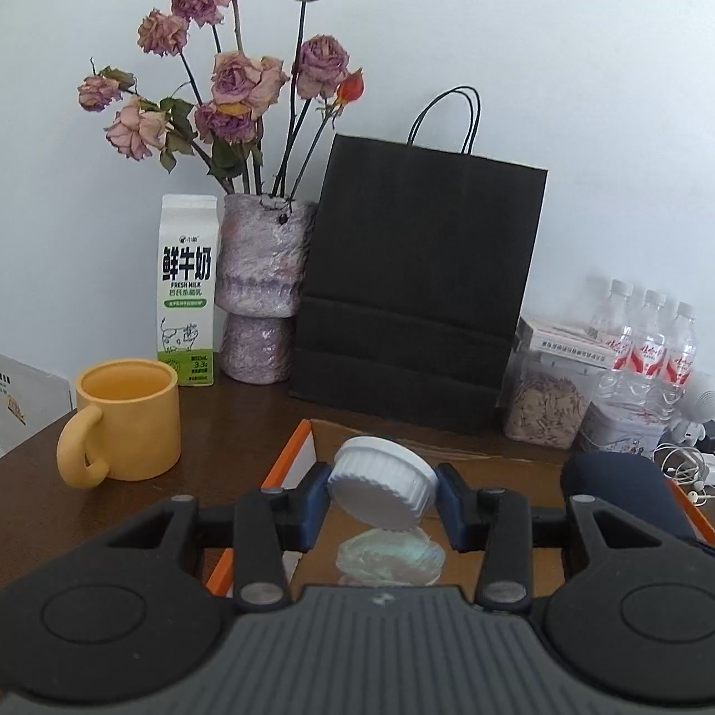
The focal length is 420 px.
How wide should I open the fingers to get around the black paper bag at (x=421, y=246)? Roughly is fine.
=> ~25 centimetres.
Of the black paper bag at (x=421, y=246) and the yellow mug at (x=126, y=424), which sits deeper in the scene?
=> The black paper bag.
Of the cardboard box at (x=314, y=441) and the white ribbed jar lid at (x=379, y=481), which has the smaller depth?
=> The white ribbed jar lid.
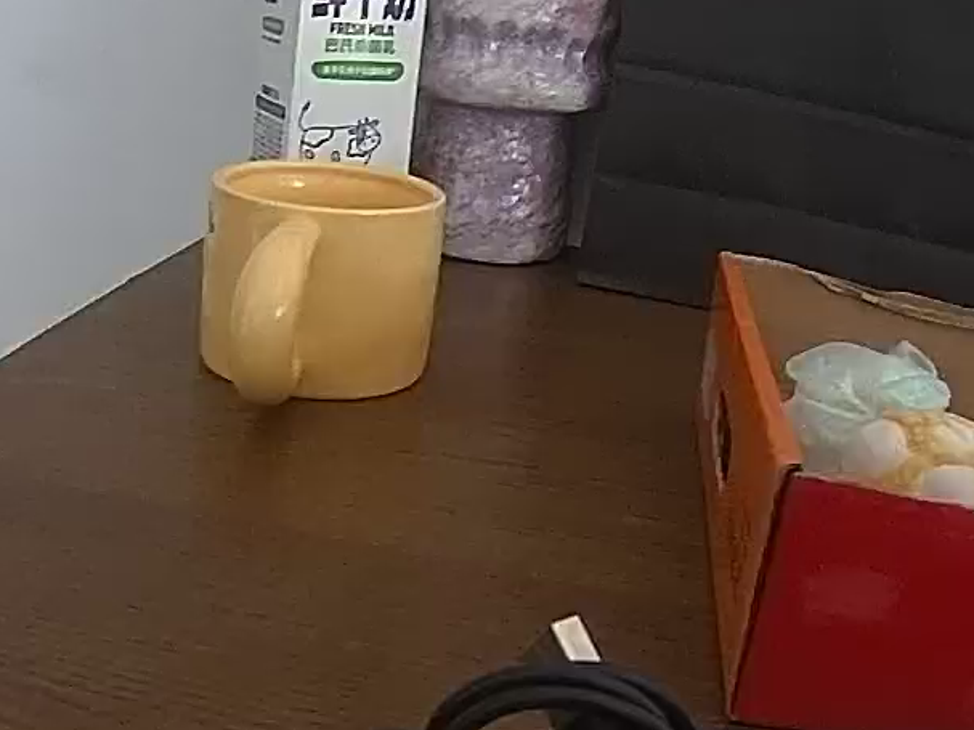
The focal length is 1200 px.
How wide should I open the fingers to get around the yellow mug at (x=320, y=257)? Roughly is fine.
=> ~9 centimetres.
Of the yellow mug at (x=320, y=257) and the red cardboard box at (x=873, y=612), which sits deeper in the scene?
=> The yellow mug.
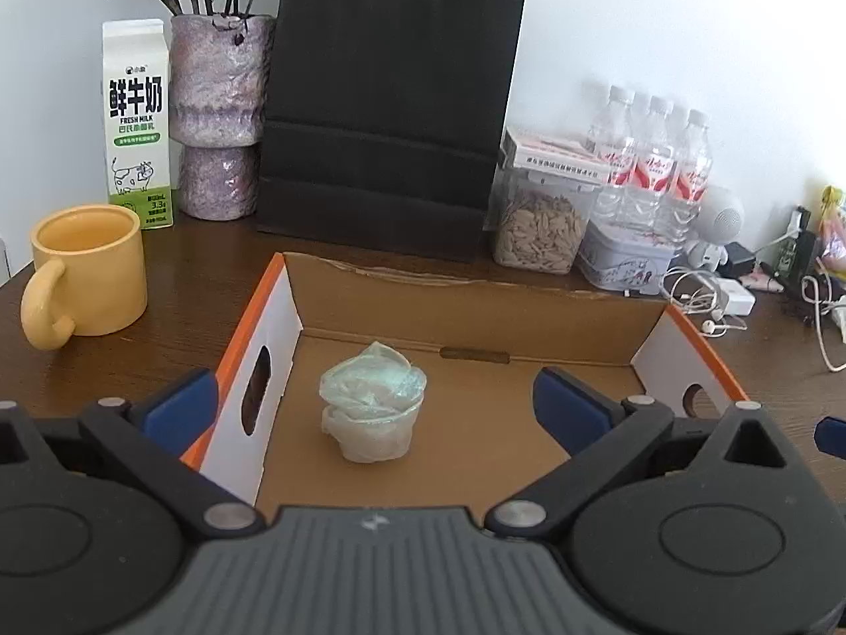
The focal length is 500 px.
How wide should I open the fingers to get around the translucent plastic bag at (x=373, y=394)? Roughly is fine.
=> ~6 centimetres.
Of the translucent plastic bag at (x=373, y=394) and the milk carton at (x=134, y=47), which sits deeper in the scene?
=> The milk carton.
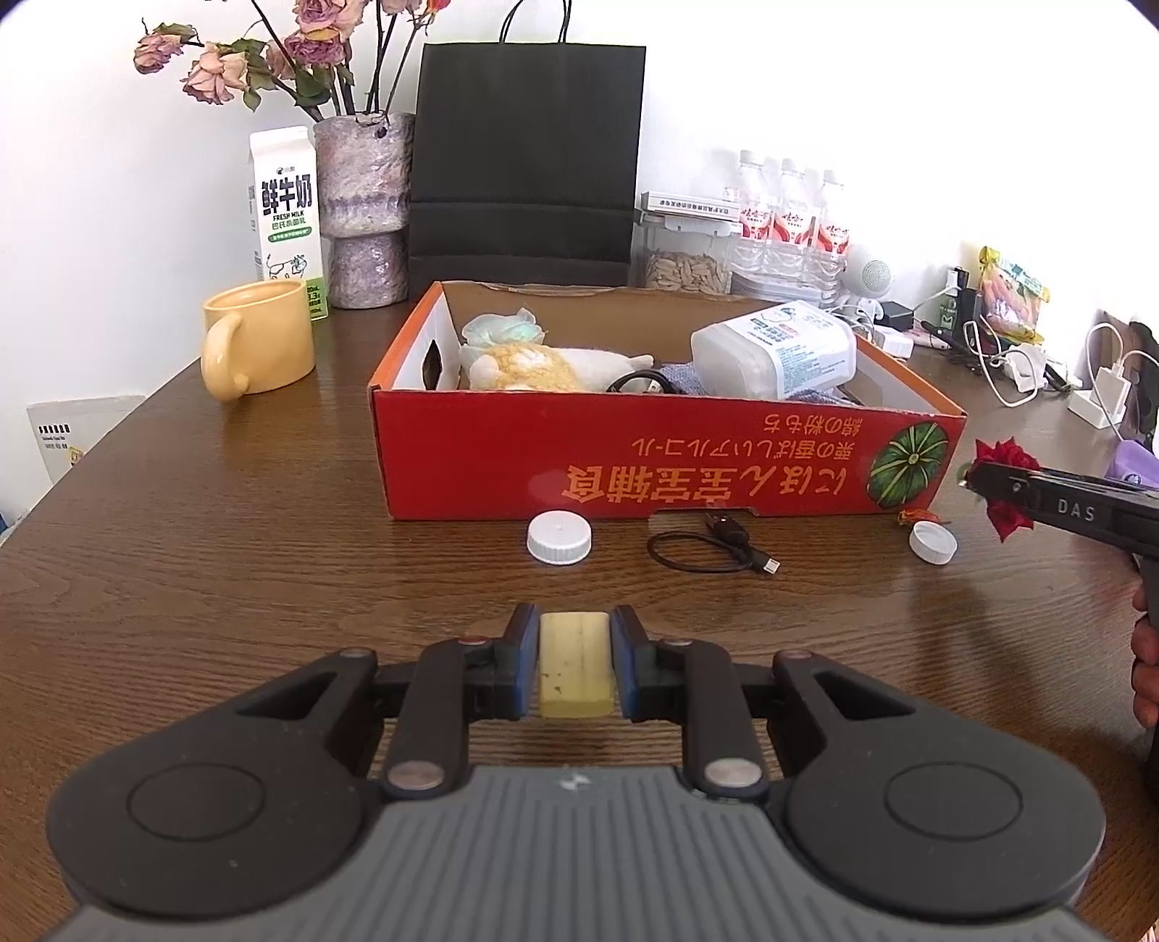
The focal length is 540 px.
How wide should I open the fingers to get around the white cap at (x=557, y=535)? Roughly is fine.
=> ~3 centimetres.
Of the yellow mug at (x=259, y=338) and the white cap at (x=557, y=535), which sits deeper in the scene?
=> The yellow mug.
